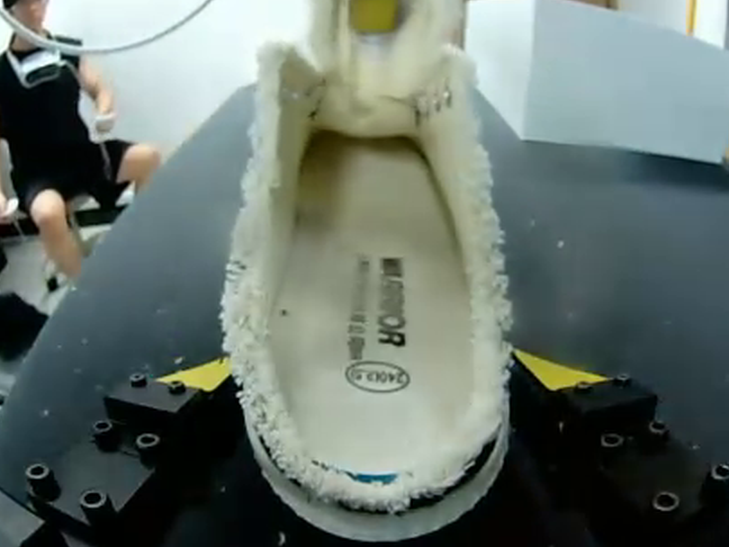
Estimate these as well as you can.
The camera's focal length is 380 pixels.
In this image, which is closer: the spot at pixel [531, 162] or the spot at pixel [207, 36]? The spot at pixel [531, 162].
Out of the spot at pixel [198, 38] and the spot at pixel [110, 146], which one is the farther away? The spot at pixel [198, 38].
Checking: how far is the spot at pixel [290, 373] from my camera right now, in millimeters? Approximately 99 mm.
Tell me the distance from the viewpoint to the spot at pixel [645, 396]. (in millimeters) Approximately 64 mm.
Say the depth of the spot at pixel [159, 222]. (in millimeters) Approximately 229 mm.
